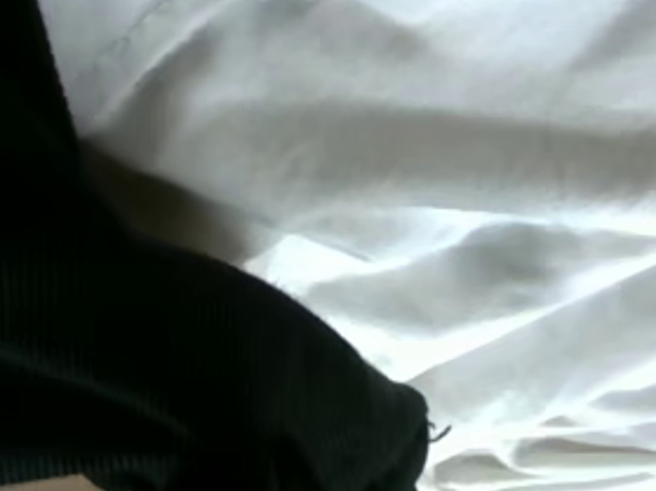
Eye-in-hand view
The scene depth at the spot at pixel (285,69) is 105 millimeters.
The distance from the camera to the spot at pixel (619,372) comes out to 184 millimeters.
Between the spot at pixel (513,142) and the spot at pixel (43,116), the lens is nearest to the spot at pixel (43,116).
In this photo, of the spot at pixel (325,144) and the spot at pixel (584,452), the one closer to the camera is the spot at pixel (325,144).
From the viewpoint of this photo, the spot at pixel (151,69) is 101 millimeters away.
